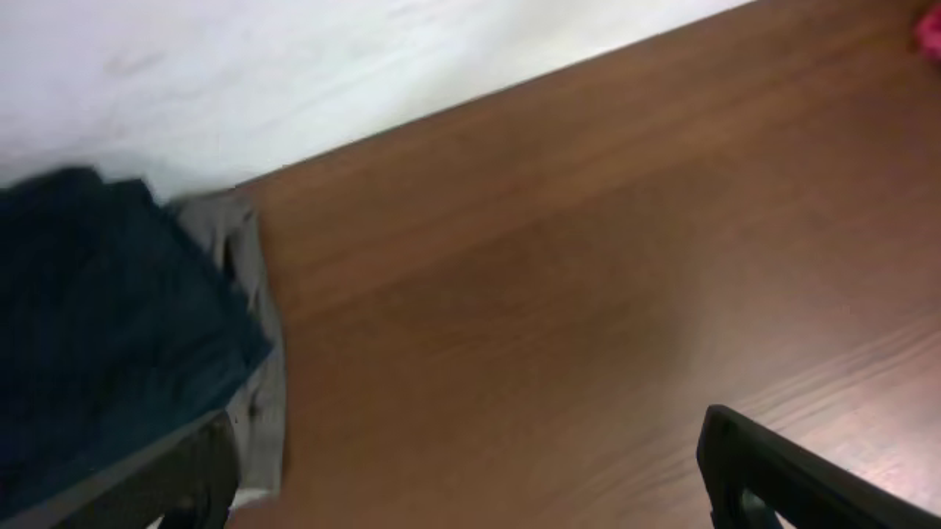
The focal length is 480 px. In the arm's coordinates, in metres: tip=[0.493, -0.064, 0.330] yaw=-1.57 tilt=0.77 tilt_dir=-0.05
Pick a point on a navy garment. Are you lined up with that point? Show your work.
Navy garment: at (136, 346)
Where the gripper would land if lowered vertically: (449, 421)
Gap right in the image: about -0.237 m
Gap up in the image: about 0.052 m
Image right, in the arm's axes = (cos(yaw), sin(yaw)) = (cos(-1.57), sin(-1.57)) = (0.001, -1.000)
Image up, in the arm's axes = (-sin(yaw), cos(yaw)) = (1.000, 0.001)
Move = gap right * image right + gap up * image up = -0.237 * (0.001, -1.000) + 0.052 * (1.000, 0.001) = (0.052, 0.237) m
Target = tip + move = (0.493, -0.064) + (0.052, 0.237) = (0.545, 0.173) m
Distance to move = sqrt(0.052^2 + 0.237^2) = 0.243 m
Lined up (within 0.02 m)? 0.243 >= 0.02, so no
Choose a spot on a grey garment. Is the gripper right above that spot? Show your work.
Grey garment: at (216, 219)
Where the gripper would land if lowered vertically: (449, 421)
Gap right in the image: about -0.207 m
Gap up in the image: about 0.165 m
Image right, in the arm's axes = (cos(yaw), sin(yaw)) = (cos(-1.57), sin(-1.57)) = (0.001, -1.000)
Image up, in the arm's axes = (-sin(yaw), cos(yaw)) = (1.000, 0.001)
Move = gap right * image right + gap up * image up = -0.207 * (0.001, -1.000) + 0.165 * (1.000, 0.001) = (0.165, 0.207) m
Target = tip + move = (0.493, -0.064) + (0.165, 0.207) = (0.658, 0.143) m
Distance to move = sqrt(0.165^2 + 0.207^2) = 0.265 m
Lined up (within 0.02 m)? 0.265 >= 0.02, so no
